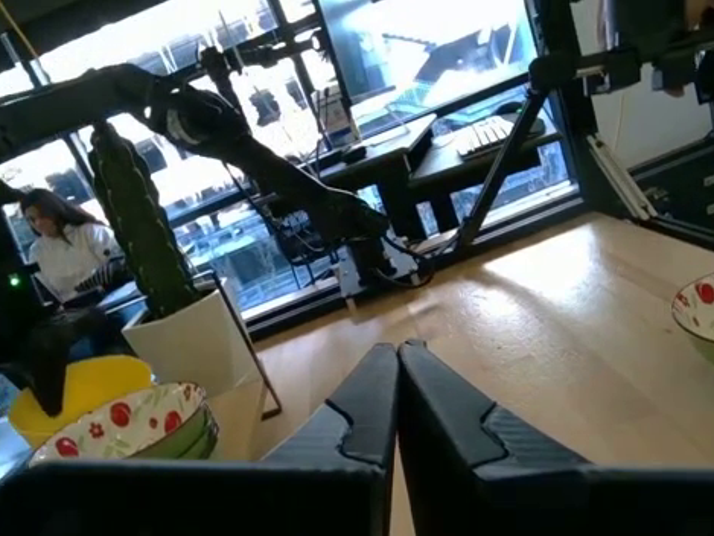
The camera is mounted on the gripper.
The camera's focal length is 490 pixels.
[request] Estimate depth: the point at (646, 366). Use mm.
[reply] 408 mm.
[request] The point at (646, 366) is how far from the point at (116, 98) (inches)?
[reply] 23 in.
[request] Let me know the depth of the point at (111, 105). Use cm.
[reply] 52 cm.
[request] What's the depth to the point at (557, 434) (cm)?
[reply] 37 cm.
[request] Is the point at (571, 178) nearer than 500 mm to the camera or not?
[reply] No.
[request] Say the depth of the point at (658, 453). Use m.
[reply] 0.33 m.
